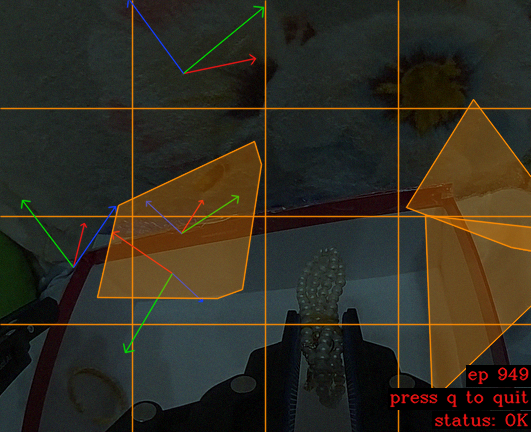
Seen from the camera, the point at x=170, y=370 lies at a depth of 26 cm.
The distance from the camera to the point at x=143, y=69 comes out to 21 cm.
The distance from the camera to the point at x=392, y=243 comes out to 22 cm.
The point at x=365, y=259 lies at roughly 23 cm from the camera.
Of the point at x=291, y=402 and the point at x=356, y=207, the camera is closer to the point at x=291, y=402.
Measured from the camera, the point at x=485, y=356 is 12 cm away.
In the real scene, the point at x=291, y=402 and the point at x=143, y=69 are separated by 23 cm, point to point.
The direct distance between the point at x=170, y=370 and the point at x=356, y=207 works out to 21 cm.
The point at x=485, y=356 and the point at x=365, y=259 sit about 12 cm from each other.
